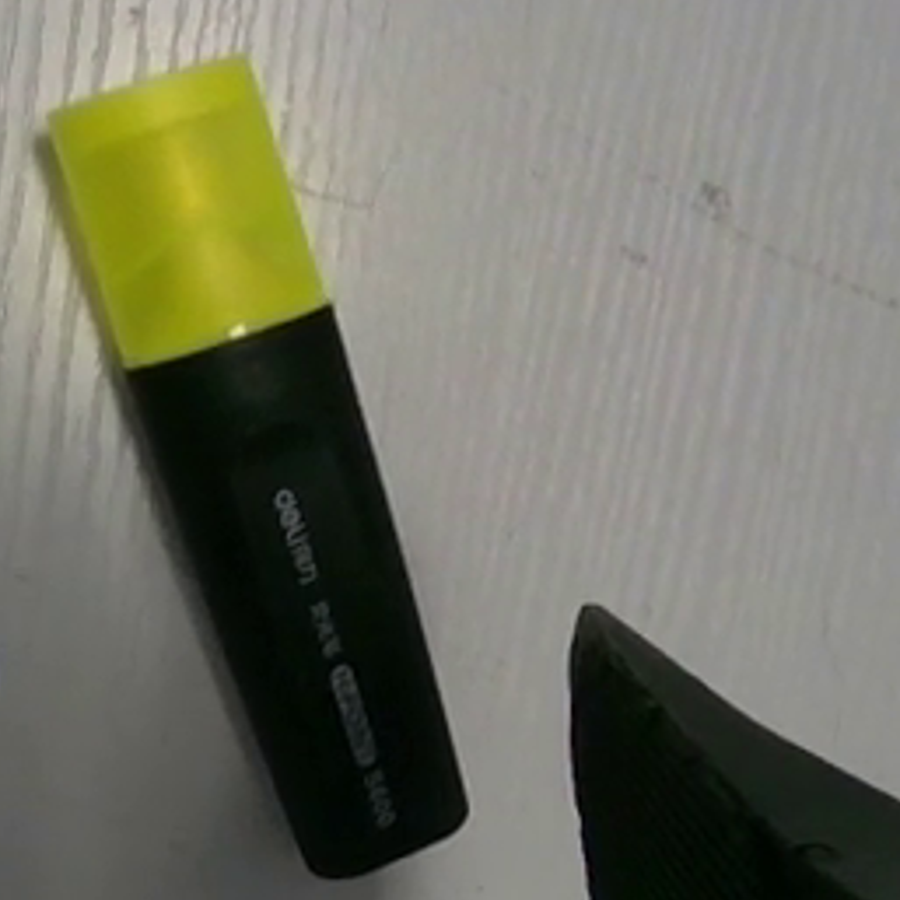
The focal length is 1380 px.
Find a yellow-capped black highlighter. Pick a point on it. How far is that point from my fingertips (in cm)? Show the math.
Where the fingertips would meet: at (271, 639), depth ≈ 14.9 cm
Yellow-capped black highlighter: at (176, 187), depth ≈ 16.1 cm
Forward = object depth − fingertip depth = 16.1 − 14.9 = 1.2 cm
Right of the fingertips ≈ -1.2 cm
Down from the fingertips ≈ -5.2 cm
Distance = √(forward² + right² + down²) = √(1.2² + (-1.2)² + (-5.2)²) = 5.5 cm
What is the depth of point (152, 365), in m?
0.164
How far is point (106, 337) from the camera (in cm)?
17.6
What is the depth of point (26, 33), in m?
0.170
